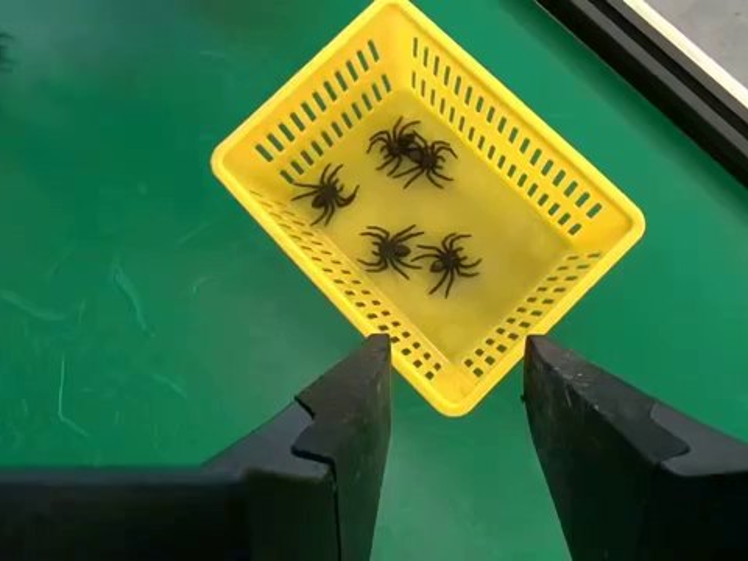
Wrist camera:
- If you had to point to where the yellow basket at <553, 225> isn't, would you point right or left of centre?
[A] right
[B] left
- [B]
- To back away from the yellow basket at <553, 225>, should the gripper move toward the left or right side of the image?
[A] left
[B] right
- [A]
